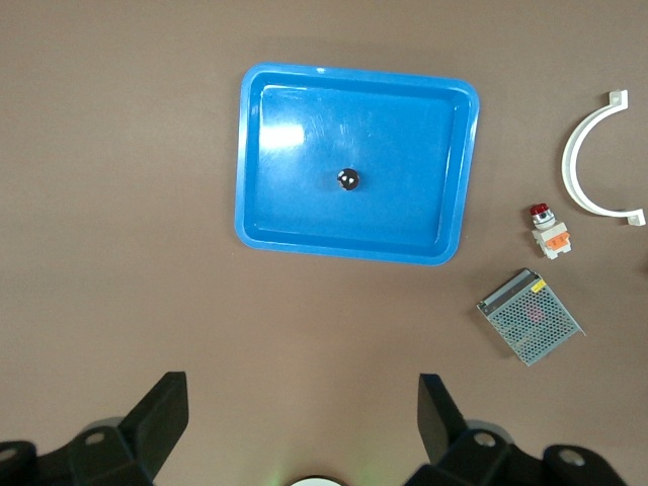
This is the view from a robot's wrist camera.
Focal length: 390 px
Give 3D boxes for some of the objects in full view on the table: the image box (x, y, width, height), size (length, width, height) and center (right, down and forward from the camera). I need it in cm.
blue plastic tray: [235, 64, 244, 201]; [32.8, 26.1, 3.2]; [4.1, -11.0, 57.4] cm
metal power supply: [477, 268, 107, 98]; [12.3, 10.0, 3.8]; [31.4, 11.3, 60.4] cm

